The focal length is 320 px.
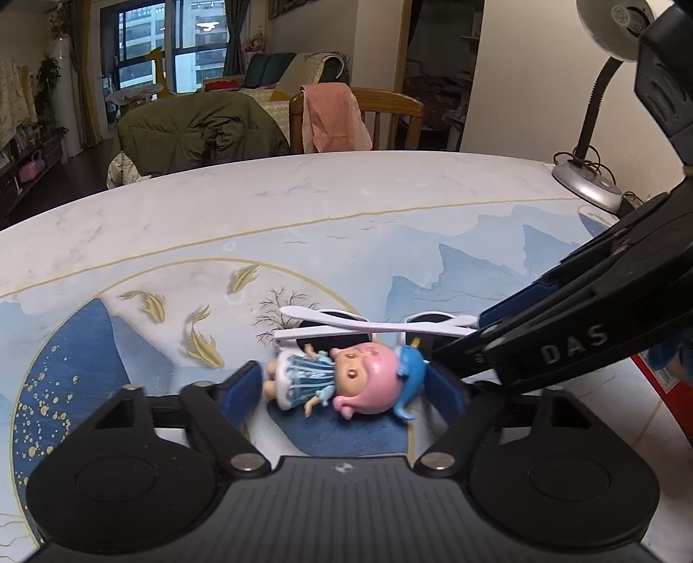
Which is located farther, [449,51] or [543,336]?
[449,51]

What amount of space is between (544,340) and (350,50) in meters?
2.069

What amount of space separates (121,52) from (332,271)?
501.7cm

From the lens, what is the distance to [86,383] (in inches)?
5.64

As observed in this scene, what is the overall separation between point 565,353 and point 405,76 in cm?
452.4

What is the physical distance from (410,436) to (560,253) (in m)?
0.267

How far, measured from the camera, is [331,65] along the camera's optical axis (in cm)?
156.7

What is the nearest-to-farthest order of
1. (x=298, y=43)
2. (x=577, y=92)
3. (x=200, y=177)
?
(x=200, y=177) < (x=577, y=92) < (x=298, y=43)

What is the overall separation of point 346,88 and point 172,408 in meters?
1.011

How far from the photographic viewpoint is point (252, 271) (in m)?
0.228

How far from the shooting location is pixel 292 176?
14.25 inches

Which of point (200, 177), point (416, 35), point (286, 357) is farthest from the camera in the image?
point (416, 35)

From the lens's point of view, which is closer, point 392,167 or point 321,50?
point 392,167

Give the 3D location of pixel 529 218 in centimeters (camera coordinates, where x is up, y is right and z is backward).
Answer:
(8.4, 22.5, -33.8)

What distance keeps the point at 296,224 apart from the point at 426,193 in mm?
162

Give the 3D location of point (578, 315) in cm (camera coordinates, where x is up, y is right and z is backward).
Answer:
(-0.7, 6.0, -6.7)

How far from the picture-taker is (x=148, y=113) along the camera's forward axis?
2.515 ft

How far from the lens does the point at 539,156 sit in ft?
2.534

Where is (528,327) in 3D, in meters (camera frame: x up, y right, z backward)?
(-0.012, 0.055, -0.084)

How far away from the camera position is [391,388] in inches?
5.36

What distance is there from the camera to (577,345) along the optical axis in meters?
0.068

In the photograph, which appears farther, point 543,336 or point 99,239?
point 99,239

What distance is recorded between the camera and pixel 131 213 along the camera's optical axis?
0.946 ft
